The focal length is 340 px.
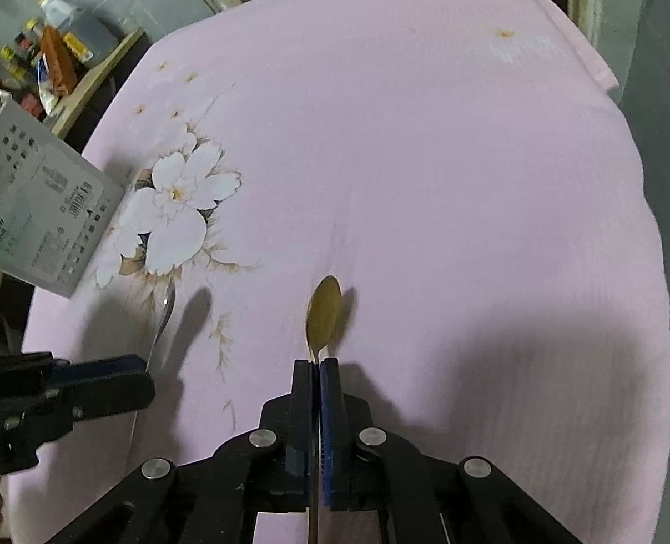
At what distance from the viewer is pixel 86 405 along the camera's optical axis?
0.354 ft

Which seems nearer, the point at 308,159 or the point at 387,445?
the point at 387,445

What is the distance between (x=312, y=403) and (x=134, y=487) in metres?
0.054

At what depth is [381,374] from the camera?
126mm

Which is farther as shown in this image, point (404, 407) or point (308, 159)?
point (308, 159)

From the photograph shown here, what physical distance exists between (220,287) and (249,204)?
49 mm

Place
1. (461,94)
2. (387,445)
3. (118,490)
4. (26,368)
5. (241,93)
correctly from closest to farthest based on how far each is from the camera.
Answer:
(118,490), (387,445), (26,368), (461,94), (241,93)

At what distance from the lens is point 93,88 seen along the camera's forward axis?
0.477m

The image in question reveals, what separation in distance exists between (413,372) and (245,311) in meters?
0.082

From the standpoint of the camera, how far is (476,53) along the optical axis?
17.5cm

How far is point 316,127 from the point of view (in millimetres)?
187

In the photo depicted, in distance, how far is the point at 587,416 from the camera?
0.091m

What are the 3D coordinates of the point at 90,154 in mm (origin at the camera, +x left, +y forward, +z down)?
(261, 285, -132)

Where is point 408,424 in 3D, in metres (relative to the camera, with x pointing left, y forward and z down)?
(-0.028, 0.115, 0.056)

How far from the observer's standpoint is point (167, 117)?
0.251 metres

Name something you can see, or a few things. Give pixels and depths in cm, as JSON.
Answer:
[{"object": "pink tablecloth", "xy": [445, 159], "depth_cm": 15.3}, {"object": "gold spoon", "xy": [324, 312], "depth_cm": 13.1}]

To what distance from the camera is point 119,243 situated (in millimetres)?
213

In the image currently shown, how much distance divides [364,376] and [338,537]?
67 millimetres
